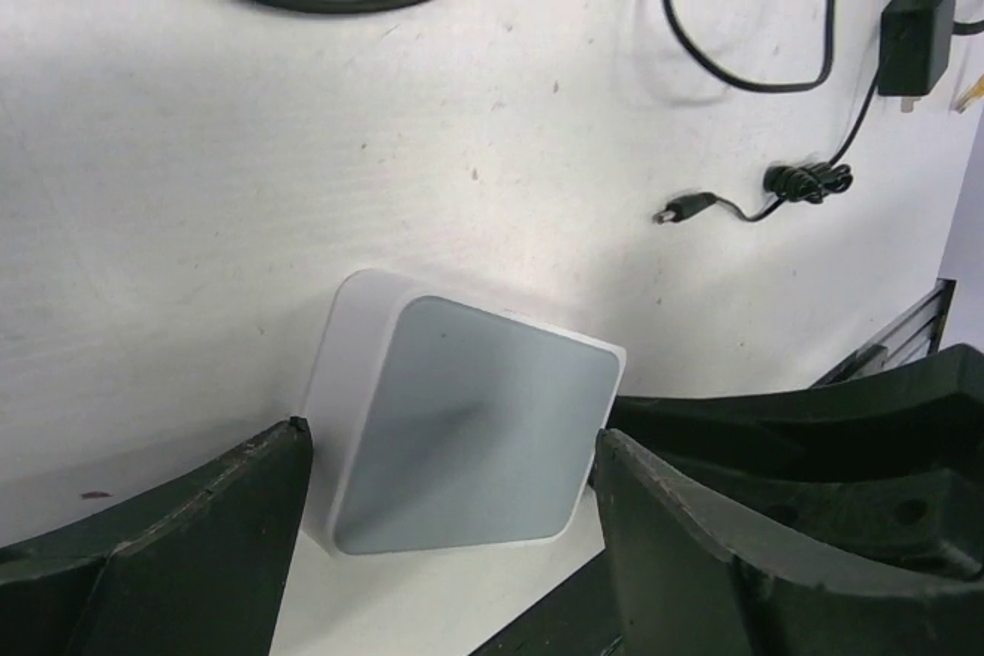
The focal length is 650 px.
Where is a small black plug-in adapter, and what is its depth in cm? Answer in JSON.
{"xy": [914, 37], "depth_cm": 33.9}
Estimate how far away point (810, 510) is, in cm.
17.0
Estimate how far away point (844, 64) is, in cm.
32.7
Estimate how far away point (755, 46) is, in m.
0.261
